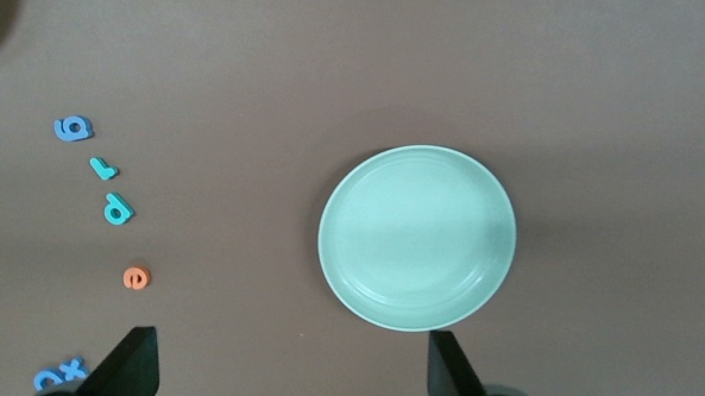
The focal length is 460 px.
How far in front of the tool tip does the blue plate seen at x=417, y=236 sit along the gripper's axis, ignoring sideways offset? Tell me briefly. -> The blue plate seen at x=417, y=236: 31.3 cm.
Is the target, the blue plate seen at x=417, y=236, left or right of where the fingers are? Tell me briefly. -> Easy: right.
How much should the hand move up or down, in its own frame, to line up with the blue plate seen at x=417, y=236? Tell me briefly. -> Move the gripper 4.3 cm down.
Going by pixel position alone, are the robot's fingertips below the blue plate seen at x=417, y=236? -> Yes.
